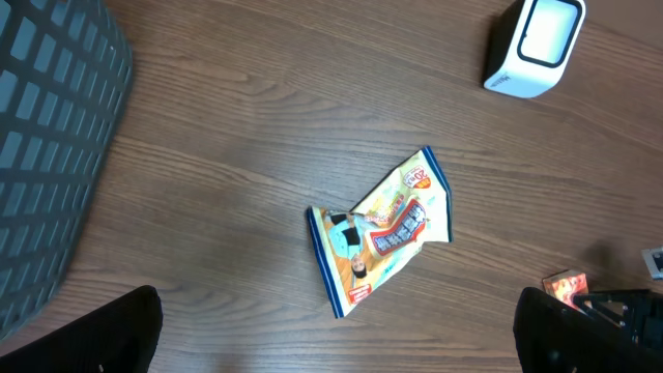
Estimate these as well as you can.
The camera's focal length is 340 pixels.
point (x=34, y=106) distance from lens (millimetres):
250
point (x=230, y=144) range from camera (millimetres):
438
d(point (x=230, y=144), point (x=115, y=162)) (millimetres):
140
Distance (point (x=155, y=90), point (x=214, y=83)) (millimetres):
73
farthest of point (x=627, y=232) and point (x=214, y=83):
point (x=627, y=232)
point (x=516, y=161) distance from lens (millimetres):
508
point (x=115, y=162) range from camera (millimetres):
414
